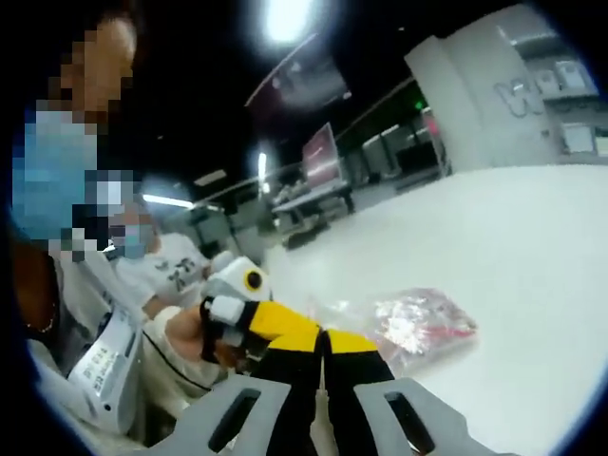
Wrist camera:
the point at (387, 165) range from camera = 12.6 ft
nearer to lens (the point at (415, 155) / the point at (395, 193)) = the point at (395, 193)
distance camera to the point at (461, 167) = 6.7 ft
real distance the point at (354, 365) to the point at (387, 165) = 14.2 ft
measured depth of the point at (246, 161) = 13.0 ft
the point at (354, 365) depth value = 0.2 ft
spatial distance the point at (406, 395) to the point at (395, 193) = 8.1 ft
